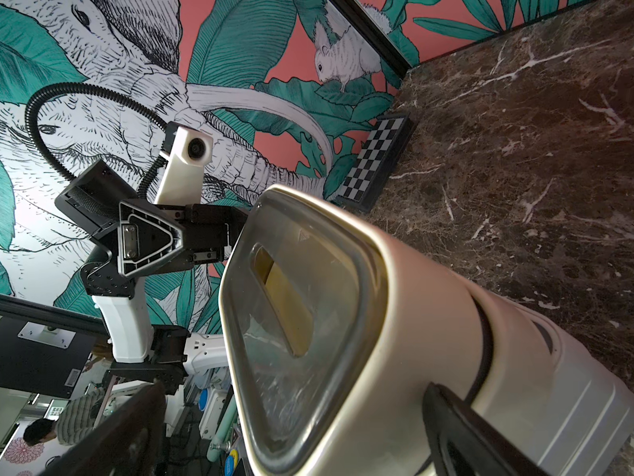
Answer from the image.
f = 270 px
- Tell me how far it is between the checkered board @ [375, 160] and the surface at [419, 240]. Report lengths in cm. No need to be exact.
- 26 cm.
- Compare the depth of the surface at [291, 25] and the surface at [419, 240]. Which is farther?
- The surface at [291, 25].
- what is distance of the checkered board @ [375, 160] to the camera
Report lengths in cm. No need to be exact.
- 73 cm.
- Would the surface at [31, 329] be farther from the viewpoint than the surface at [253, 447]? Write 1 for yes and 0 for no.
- 1
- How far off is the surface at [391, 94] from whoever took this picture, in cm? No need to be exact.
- 89 cm.
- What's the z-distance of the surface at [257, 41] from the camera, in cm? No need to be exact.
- 67 cm.
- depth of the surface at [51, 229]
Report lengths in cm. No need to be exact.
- 56 cm.
